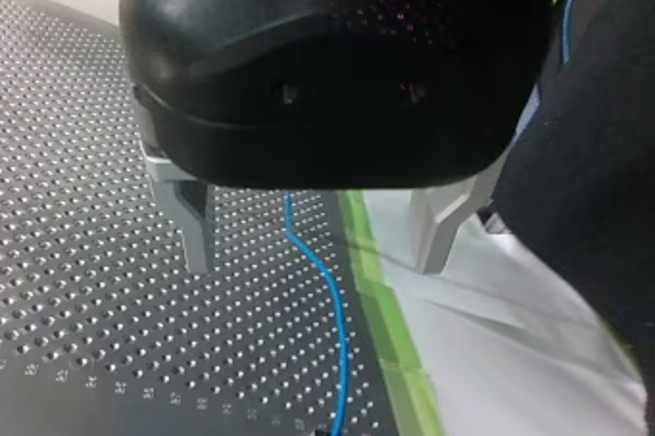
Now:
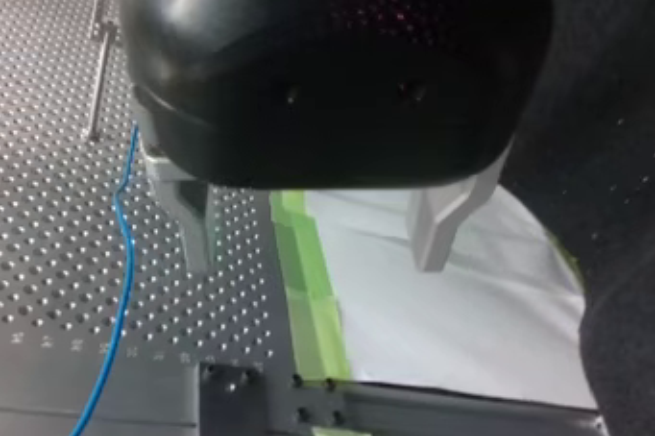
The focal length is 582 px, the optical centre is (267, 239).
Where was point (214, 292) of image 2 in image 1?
[316, 358]
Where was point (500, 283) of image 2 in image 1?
[567, 366]
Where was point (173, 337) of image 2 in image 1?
[286, 401]
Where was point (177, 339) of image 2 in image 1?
[288, 403]
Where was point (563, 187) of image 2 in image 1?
[616, 275]
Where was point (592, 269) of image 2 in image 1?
[648, 358]
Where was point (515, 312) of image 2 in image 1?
[586, 396]
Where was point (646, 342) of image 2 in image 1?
out of view
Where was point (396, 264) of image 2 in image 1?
[473, 340]
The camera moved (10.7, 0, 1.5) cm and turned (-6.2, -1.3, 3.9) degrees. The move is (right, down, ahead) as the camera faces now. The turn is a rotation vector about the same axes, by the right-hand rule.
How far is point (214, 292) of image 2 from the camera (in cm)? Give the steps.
Same point in image 1: (316, 358)
Lens distortion: small
Corrected for the turn = (316, 358) rotated by (6.2, 1.3, -3.9) degrees = (334, 290)
Shift in x = 334 - 214 = 120 px
Pixels from centre = 334 - 267 = 67 px
Depth = (focal length * move right - pixels from centre * move ahead) / shift = (582 * 10.7 - 67 * 1.5) / 120 = (6227.4 - 100.5) / 120 = 6126.9 / 120 = 51.1 cm
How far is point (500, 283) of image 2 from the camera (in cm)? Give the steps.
Same point in image 1: (567, 366)
Lens distortion: small
Corrected for the turn = (567, 366) rotated by (6.2, 1.3, -3.9) degrees = (585, 282)
Shift in x = 585 - 500 = 85 px
Pixels from centre = 585 - 267 = 318 px
Depth = (focal length * move right - pixels from centre * move ahead) / shift = (582 * 10.7 - 318 * 1.5) / 85 = (6227.4 - 477) / 85 = 5750.4 / 85 = 67.7 cm
